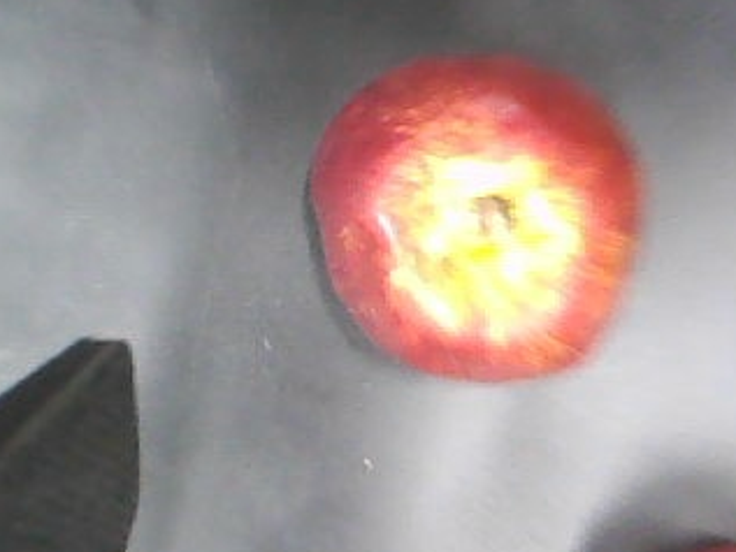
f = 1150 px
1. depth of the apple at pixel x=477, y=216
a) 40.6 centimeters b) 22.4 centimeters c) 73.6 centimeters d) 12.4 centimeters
b) 22.4 centimeters
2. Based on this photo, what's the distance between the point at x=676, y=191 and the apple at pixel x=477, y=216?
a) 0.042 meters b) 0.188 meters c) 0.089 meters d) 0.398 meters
c) 0.089 meters
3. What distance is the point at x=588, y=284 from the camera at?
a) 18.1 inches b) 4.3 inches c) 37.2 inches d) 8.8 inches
d) 8.8 inches
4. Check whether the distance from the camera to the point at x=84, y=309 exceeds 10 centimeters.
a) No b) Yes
b) Yes
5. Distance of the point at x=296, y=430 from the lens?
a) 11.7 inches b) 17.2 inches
a) 11.7 inches
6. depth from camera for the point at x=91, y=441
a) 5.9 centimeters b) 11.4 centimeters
b) 11.4 centimeters
